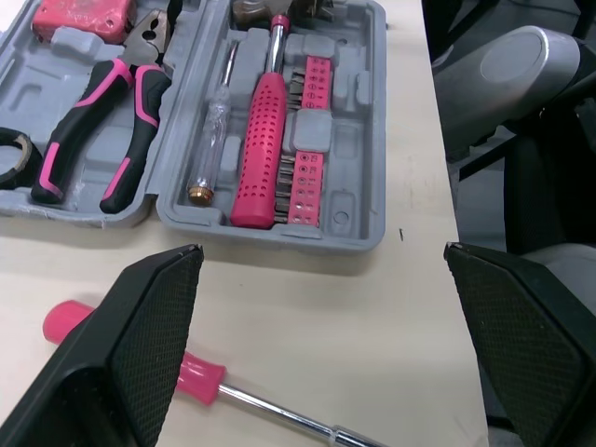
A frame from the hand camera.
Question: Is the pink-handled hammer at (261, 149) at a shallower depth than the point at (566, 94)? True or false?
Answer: True.

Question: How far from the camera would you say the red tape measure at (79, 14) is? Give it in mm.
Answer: Roughly 245 mm.

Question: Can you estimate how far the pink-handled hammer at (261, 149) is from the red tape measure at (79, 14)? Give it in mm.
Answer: Roughly 164 mm.

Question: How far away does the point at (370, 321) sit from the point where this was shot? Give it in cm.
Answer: Roughly 18.6 cm.

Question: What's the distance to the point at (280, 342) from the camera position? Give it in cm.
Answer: Roughly 18.3 cm.

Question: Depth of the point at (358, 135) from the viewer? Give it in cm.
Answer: Roughly 23.0 cm.

